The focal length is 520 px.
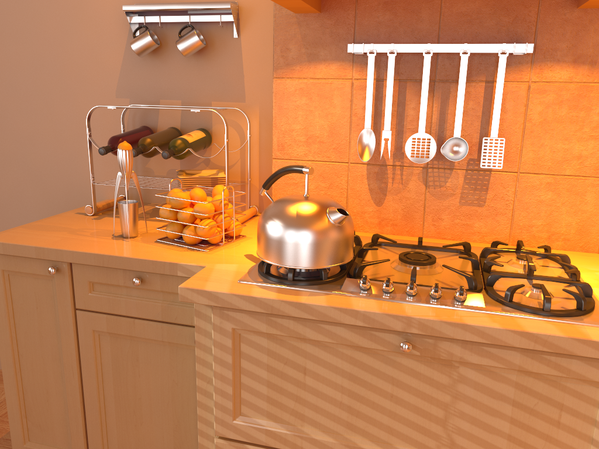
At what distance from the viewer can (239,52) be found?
1806mm

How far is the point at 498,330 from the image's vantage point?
1012 mm

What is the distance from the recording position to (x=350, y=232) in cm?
123

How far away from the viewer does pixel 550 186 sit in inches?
59.1

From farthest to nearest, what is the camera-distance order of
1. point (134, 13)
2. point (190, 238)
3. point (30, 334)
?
point (134, 13)
point (30, 334)
point (190, 238)

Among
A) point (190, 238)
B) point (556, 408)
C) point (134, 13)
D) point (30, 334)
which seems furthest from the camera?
point (134, 13)

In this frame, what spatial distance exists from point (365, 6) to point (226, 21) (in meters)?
0.53

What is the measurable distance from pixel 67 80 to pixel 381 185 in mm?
1294

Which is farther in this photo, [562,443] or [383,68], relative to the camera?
[383,68]

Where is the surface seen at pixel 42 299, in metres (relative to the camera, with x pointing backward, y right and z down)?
(-1.54, -0.76, 0.22)

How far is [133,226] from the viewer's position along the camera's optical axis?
155 cm

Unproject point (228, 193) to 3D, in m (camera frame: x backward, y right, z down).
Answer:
(-1.57, -0.22, -0.09)

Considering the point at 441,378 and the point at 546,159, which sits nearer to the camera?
the point at 441,378

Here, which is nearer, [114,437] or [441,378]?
[441,378]

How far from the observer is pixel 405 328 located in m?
1.06

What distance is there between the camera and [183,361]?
145cm

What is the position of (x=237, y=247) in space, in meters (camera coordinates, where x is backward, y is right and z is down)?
(-1.49, -0.18, 0.07)

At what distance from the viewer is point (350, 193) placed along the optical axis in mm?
1663

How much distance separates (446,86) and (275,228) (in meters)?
0.71

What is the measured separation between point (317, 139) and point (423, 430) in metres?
0.91

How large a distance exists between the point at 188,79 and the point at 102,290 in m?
0.84

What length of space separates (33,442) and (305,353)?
1103mm

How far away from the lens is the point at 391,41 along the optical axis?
1.52 meters
